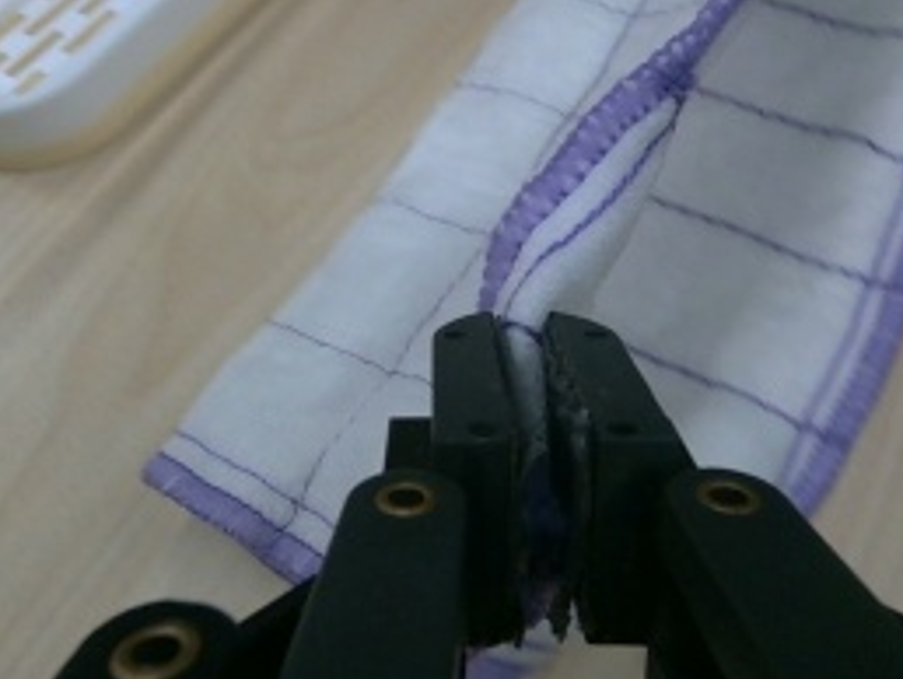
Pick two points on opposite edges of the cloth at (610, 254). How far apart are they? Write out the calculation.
Real size ~ 14.3 cm
Endpoints: (433, 115), (849, 441)
Size in the image = sqrt((849 - 433)**2 + (441 - 115)**2) = 529 px
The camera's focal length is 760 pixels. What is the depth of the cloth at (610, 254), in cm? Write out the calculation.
Depth = focal length * real size / size in the image = 760 * 14.3 / 529 = 20.5 cm
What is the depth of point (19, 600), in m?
0.17
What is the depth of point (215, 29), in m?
0.25
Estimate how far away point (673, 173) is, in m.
0.21
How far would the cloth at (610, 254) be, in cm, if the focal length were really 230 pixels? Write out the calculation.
Depth = focal length * real size / size in the image = 230 * 14.3 / 529 = 6.2 cm
